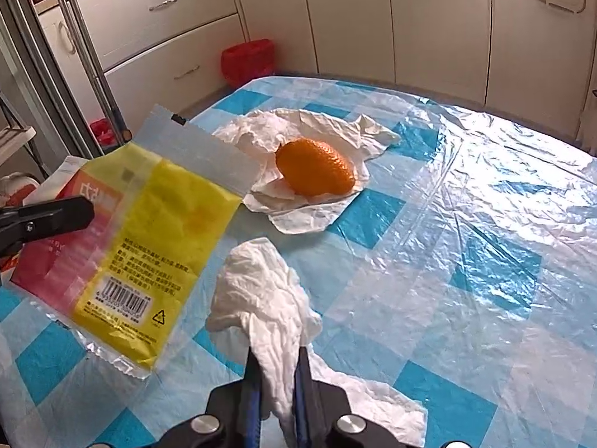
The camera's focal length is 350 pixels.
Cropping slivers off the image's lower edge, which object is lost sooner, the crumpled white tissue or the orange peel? the crumpled white tissue
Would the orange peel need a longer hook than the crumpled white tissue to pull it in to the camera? yes
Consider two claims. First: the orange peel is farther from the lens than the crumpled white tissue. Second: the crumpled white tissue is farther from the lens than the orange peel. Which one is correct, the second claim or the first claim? the first claim
